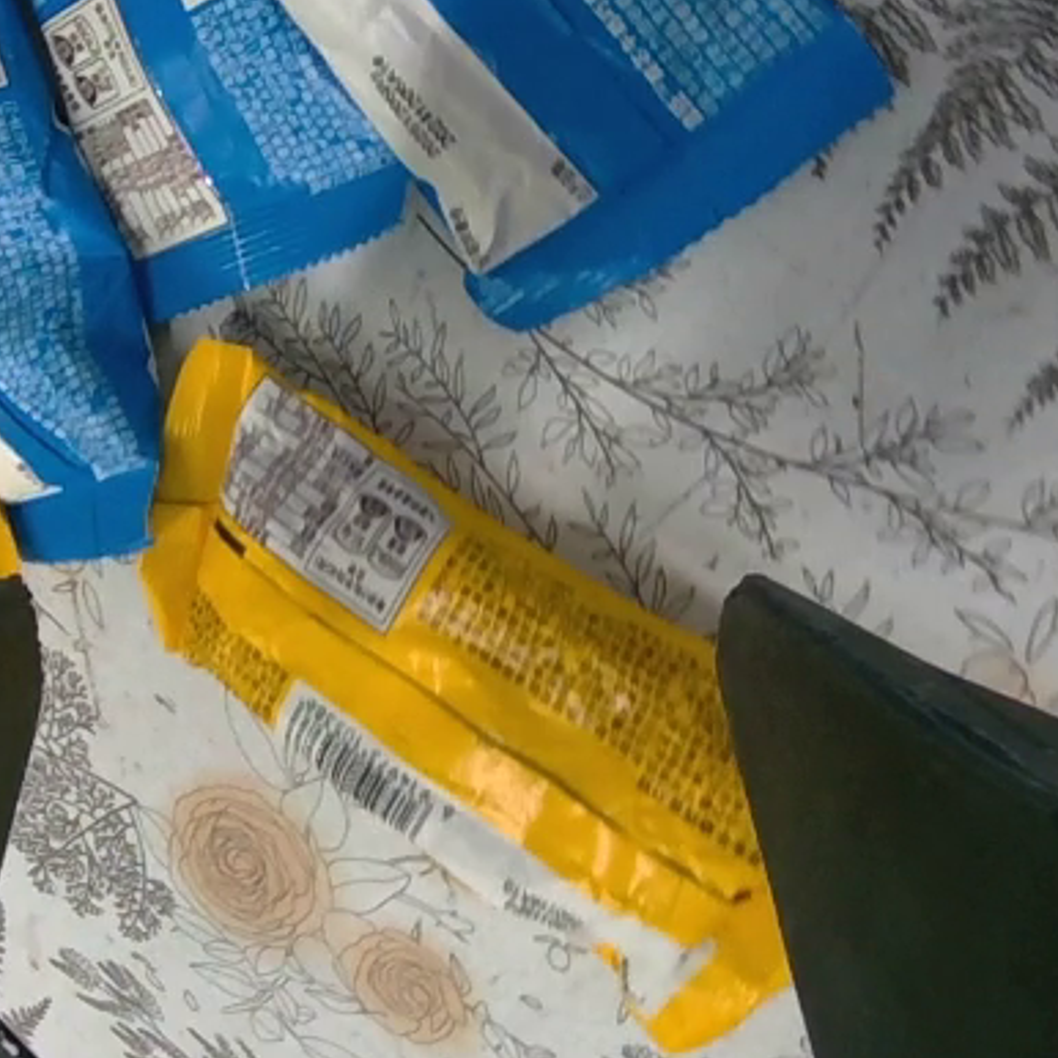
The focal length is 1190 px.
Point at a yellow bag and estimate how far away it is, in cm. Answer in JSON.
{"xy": [481, 692], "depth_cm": 18.5}
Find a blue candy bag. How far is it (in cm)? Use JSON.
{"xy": [593, 56], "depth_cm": 15.7}
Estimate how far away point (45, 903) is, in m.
0.287
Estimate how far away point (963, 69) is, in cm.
15.2
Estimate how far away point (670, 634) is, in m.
0.182
